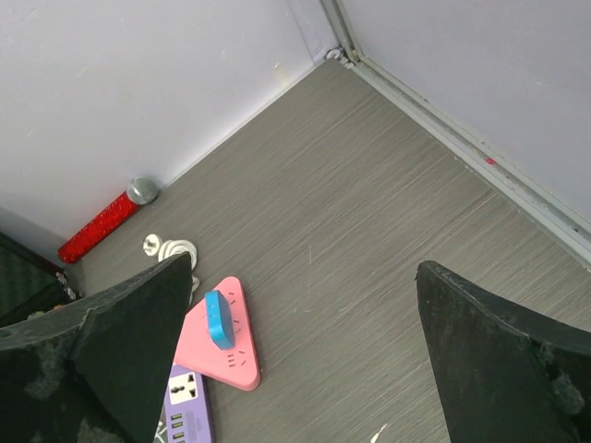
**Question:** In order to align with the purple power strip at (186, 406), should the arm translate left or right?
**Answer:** left

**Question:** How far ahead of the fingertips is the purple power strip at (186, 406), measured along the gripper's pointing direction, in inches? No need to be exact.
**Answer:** 2

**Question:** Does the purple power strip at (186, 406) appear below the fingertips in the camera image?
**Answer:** yes

